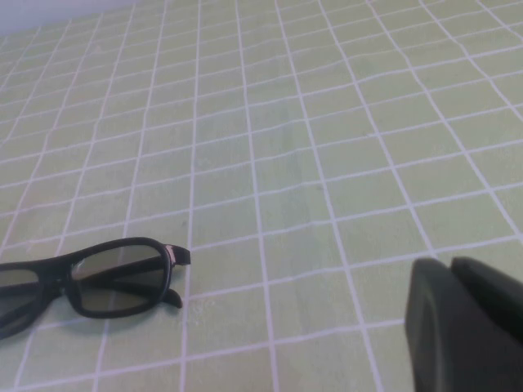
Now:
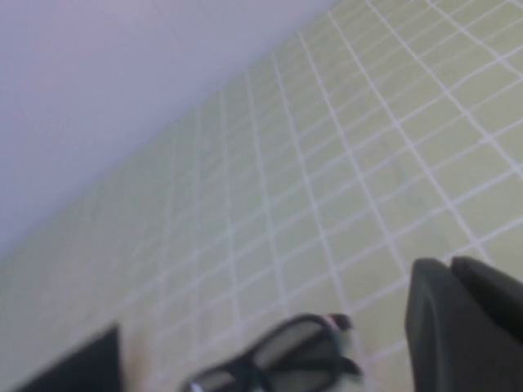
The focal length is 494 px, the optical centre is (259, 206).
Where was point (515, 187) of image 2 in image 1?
[385, 182]
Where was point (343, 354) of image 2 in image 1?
[170, 286]
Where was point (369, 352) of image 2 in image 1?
[199, 292]
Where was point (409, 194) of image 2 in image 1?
[289, 161]
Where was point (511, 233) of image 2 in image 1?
[369, 220]
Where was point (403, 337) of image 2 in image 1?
[237, 286]
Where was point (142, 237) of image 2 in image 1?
out of view
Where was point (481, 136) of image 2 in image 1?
[371, 131]
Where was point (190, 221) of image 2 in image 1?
[50, 119]
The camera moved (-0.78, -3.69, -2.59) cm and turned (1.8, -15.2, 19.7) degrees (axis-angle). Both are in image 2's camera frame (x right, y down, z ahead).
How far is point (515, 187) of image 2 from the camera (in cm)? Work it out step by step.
Same point in image 1: (385, 182)
Lens distortion: small
With the camera's turn undone = (385, 182) rotated by (-1.8, 15.2, -19.7) degrees = (520, 126)
Parallax in y = 126 - 187 = -61 px
Pixels from centre = 126 - 206 = -80 px
Depth = (focal length * move down - pixels from centre * move ahead) / parallax = (494 * (-3.69) - (-80) * (-2.59)) / (-61) = (-1822.86 - 207.2) / (-61) = -2030.06 / (-61) = 33.3 cm
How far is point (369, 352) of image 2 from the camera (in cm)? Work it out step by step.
Same point in image 1: (199, 292)
Lens distortion: small
With the camera's turn undone = (199, 292) rotated by (-1.8, 15.2, -19.7) degrees = (364, 302)
Parallax in y = 302 - 352 = -50 px
Pixels from centre = 302 - 206 = 96 px
Depth = (focal length * move down - pixels from centre * move ahead) / parallax = (494 * (-3.69) - 96 * (-2.59)) / (-50) = (-1822.86 - (-248.64)) / (-50) = -1574.22 / (-50) = 31.5 cm
